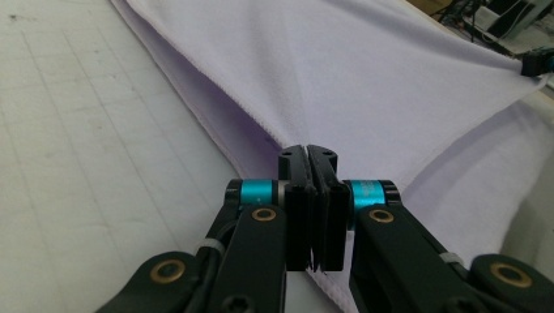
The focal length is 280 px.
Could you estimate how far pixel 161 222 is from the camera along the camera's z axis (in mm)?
123

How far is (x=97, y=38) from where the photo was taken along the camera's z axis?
0.601ft

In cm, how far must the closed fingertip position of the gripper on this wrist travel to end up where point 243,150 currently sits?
5.6

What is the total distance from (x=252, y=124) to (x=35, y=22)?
0.149m

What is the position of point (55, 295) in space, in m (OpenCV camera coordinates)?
(-0.076, 0.048, 0.097)

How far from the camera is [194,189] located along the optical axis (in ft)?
0.450

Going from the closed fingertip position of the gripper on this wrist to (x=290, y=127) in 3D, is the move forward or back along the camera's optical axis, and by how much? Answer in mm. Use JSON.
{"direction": "forward", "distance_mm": 58}

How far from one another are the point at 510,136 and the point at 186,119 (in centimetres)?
29.9

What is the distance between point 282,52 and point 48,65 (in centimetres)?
15.2

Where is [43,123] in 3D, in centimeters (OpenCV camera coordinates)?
(-11.2, -1.6, 13.4)

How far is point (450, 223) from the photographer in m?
0.173

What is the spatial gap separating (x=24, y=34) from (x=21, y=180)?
0.105 m

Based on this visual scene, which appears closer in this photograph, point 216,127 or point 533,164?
point 216,127

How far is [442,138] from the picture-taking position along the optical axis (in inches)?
8.72

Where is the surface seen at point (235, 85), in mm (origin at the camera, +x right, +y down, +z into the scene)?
(-27, -46, 185)

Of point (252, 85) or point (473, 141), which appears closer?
point (252, 85)

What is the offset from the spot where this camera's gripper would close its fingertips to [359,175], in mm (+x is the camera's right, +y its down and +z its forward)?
(41, 4, 59)

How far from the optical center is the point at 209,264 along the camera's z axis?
6.0 centimetres

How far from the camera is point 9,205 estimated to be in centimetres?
10.9

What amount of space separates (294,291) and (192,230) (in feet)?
0.167

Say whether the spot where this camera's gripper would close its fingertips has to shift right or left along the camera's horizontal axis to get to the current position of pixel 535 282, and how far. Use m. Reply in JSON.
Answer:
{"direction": "right", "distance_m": 0.038}

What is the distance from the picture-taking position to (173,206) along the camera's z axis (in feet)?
0.423

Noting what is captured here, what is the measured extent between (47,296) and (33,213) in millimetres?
34

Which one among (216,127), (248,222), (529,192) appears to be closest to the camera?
(248,222)

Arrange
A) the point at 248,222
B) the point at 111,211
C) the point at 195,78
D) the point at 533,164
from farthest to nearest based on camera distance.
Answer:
1. the point at 533,164
2. the point at 195,78
3. the point at 111,211
4. the point at 248,222

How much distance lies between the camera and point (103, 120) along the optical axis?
0.146 metres

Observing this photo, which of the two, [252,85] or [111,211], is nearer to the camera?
[111,211]
